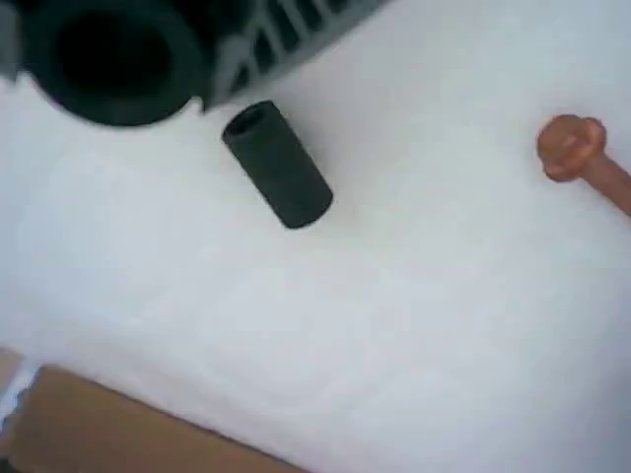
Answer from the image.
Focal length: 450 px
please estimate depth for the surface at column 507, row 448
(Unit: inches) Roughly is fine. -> 9
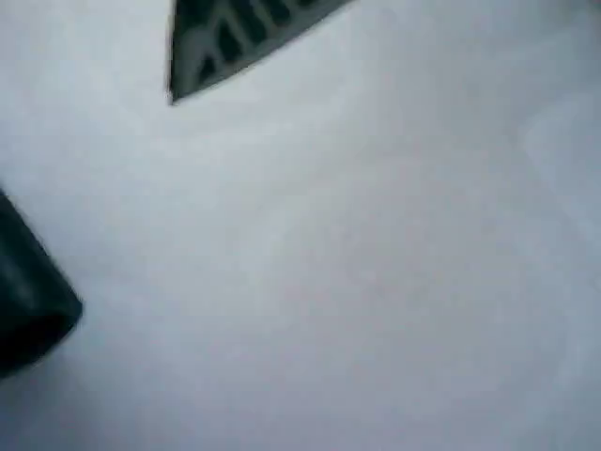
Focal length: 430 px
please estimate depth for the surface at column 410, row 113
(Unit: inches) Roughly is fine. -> 6
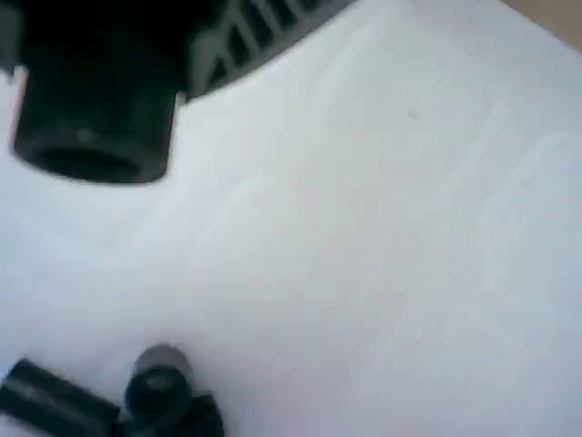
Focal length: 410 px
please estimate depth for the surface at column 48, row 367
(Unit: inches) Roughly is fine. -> 11
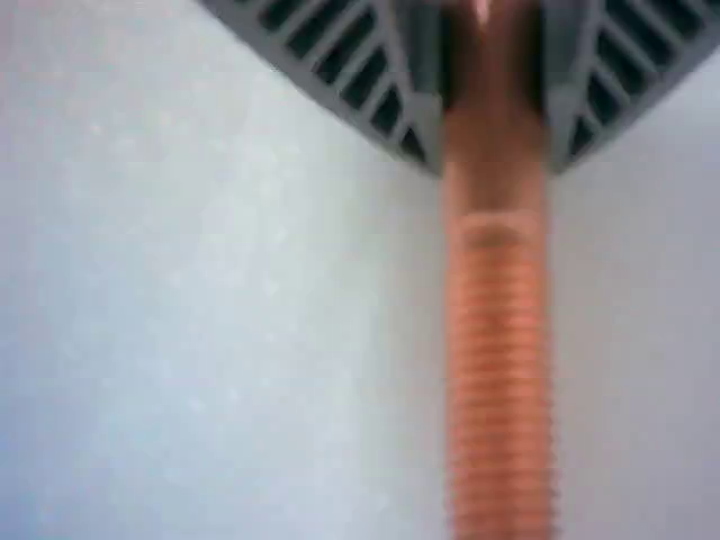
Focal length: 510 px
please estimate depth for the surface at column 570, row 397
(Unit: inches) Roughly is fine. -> 5
